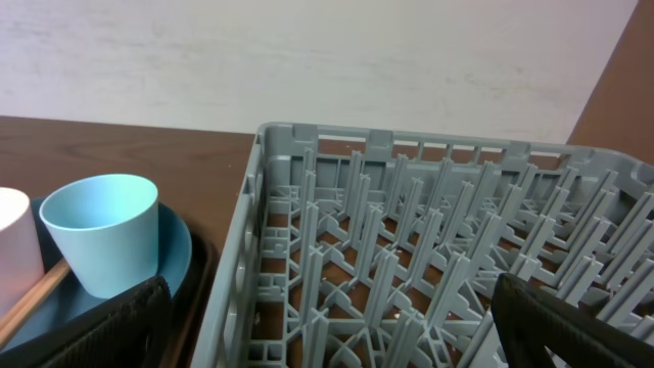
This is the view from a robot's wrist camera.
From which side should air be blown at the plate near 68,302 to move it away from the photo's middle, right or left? Right
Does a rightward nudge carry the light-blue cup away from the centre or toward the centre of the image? Toward the centre
